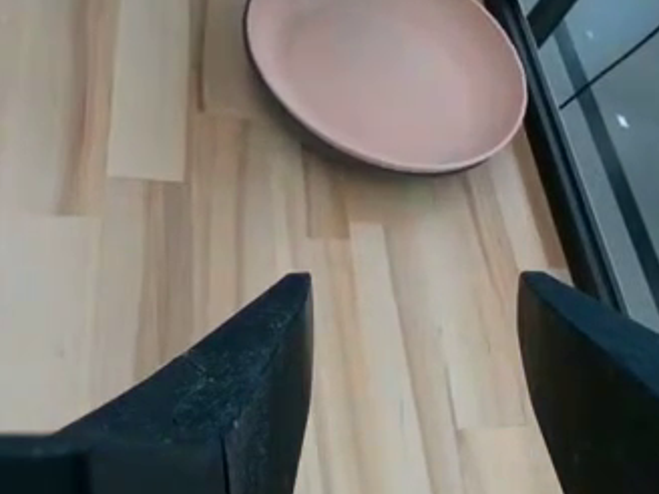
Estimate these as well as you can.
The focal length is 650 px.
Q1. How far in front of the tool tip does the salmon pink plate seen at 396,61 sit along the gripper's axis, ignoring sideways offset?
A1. 39.0cm

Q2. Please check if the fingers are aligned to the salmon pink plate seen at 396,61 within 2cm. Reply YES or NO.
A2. NO

